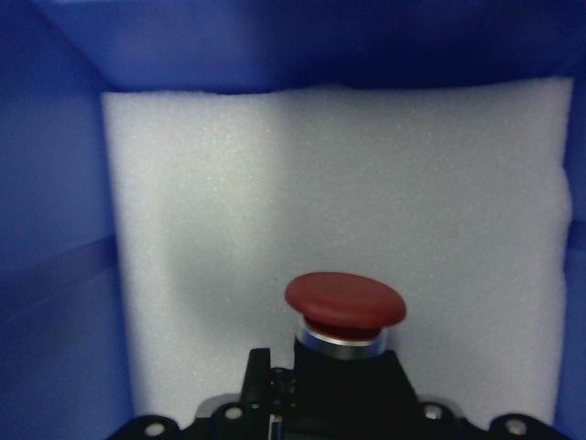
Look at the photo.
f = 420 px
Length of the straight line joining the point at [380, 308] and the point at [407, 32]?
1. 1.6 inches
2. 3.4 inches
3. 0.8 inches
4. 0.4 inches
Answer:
2. 3.4 inches
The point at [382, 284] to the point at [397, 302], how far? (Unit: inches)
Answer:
0.6 inches
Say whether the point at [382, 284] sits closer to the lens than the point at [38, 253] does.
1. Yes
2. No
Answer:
2. No
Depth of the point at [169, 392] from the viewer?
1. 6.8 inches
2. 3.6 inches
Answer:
1. 6.8 inches
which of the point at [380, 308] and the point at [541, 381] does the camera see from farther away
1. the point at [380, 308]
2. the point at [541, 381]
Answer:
2. the point at [541, 381]
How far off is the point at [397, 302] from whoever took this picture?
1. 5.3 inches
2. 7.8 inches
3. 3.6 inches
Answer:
1. 5.3 inches
